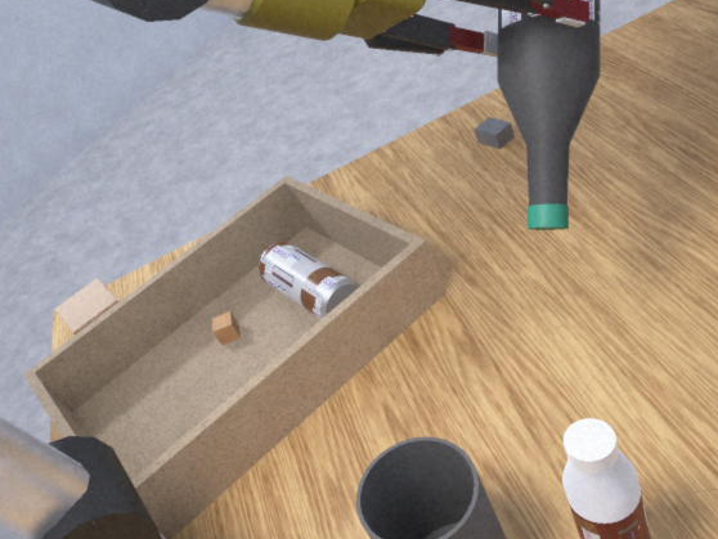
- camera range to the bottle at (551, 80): 55.5cm
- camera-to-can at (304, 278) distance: 81.3cm
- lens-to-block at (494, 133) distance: 95.2cm
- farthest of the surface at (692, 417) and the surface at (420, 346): the surface at (420, 346)
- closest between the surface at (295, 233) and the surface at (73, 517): the surface at (73, 517)
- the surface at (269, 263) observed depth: 86.1cm
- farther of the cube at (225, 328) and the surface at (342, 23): the cube at (225, 328)
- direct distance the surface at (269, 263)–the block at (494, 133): 32.7cm
